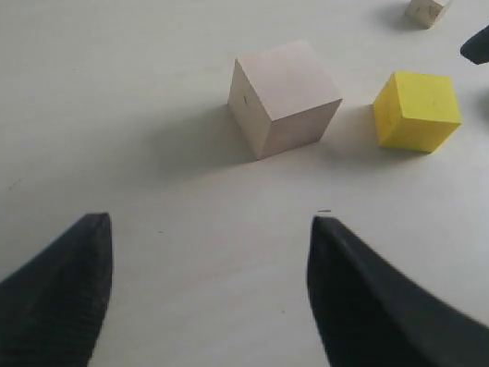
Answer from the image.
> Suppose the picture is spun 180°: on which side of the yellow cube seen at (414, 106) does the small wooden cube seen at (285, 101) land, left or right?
right
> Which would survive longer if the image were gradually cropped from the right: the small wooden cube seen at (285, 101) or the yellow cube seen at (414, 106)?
the small wooden cube
